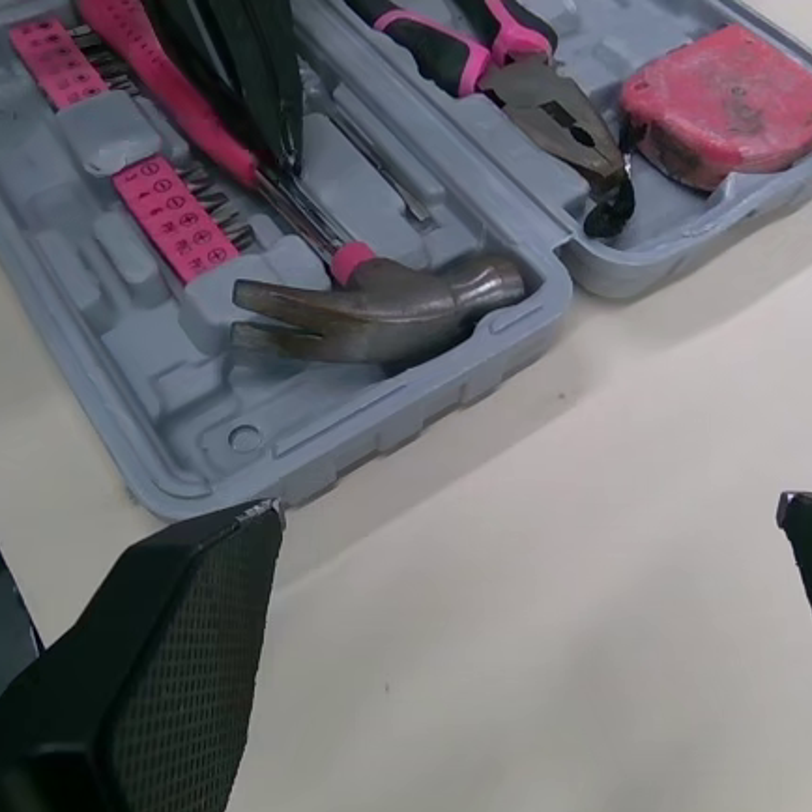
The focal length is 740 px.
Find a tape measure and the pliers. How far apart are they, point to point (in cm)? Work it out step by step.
Tape measure: at (726, 105), depth ≈ 22.8 cm
Pliers: at (515, 73), depth ≈ 23.9 cm
Difference across the image ≈ 6.7 cm
Depth difference = 23.9 - 22.8 = 1.1 cm
Straight-line distance = √(difference across the image² + depth difference²) = √(6.7² + 1.1²) = 6.8 cm
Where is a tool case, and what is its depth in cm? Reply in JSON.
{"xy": [405, 406], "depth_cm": 17.6}
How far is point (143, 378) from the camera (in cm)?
18.4
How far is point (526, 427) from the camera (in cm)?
19.1
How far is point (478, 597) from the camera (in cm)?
16.9
